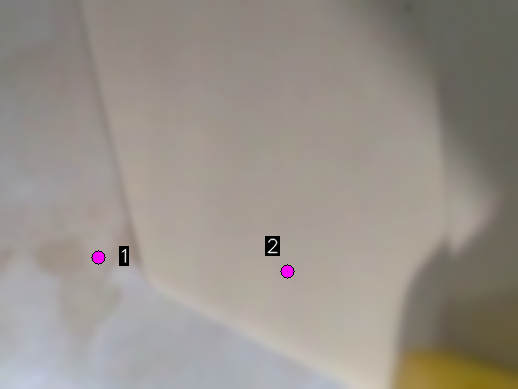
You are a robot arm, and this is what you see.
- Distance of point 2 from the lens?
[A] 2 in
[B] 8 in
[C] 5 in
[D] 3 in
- C
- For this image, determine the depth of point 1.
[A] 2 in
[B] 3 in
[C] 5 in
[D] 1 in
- C
